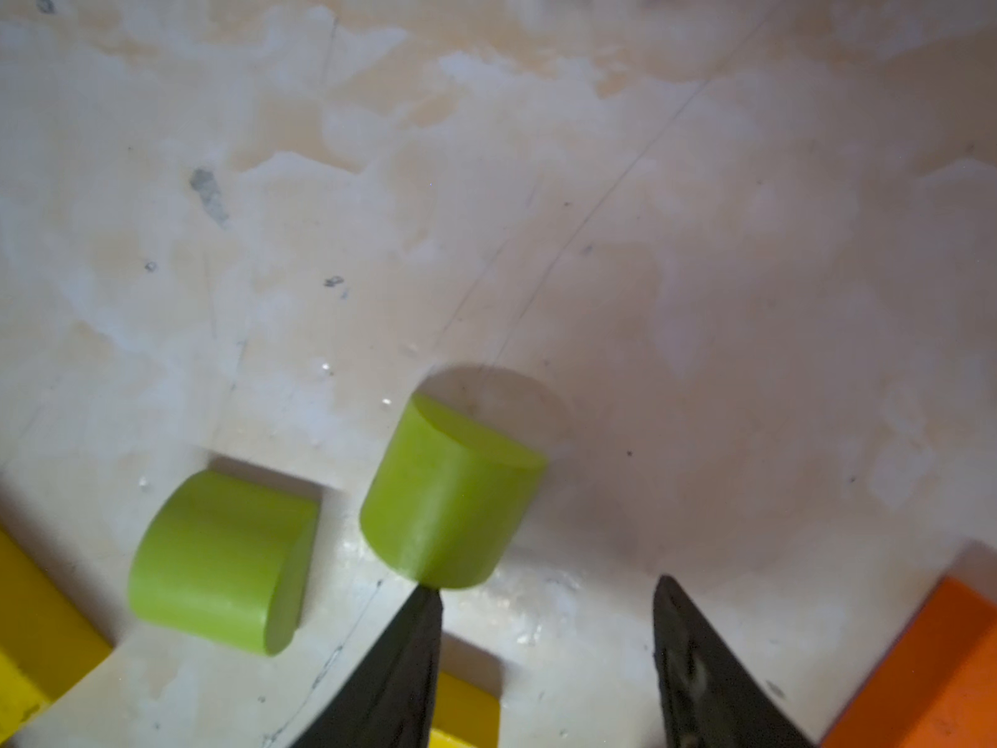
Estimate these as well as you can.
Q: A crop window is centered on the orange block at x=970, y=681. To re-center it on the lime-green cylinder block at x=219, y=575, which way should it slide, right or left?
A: Left.
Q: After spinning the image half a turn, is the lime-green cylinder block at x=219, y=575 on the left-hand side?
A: No.
